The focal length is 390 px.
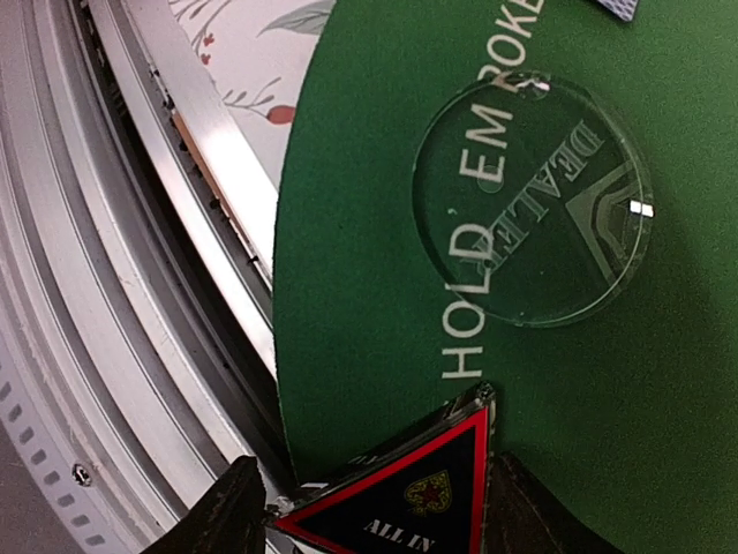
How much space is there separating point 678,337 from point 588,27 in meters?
0.091

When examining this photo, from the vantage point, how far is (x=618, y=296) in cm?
8.8

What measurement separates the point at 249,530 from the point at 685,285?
0.133 m

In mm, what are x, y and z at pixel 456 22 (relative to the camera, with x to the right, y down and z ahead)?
(23, -67, 88)

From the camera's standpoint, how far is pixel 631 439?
90mm

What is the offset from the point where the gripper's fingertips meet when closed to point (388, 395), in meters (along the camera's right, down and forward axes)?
(0.003, -0.022, 0.003)

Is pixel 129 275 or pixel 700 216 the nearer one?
pixel 700 216

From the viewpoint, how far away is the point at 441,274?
0.091 meters

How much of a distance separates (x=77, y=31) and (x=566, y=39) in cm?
17.5

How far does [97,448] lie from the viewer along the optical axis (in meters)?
0.110

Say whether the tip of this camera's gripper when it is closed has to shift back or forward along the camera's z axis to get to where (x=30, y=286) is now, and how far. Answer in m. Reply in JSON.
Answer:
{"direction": "forward", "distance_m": 0.017}

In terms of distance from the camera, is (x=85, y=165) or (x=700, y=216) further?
(x=85, y=165)

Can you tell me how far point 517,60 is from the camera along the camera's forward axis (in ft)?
0.285

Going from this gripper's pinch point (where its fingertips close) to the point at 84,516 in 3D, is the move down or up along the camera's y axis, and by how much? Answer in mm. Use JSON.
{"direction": "down", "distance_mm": 50}

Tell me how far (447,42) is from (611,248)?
67mm

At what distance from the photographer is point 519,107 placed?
0.085 m

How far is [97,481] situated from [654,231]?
0.671ft

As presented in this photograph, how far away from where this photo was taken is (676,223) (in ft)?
0.278

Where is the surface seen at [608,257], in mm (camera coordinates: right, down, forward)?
(59, -4, 85)

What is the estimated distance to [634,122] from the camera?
0.084 meters

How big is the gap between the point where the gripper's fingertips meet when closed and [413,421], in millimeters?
18

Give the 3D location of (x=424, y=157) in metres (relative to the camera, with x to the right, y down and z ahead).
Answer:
(0.013, -0.028, 0.089)

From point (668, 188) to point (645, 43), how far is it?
4.4 centimetres

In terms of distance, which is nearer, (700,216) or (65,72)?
(700,216)

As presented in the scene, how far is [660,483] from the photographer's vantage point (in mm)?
89
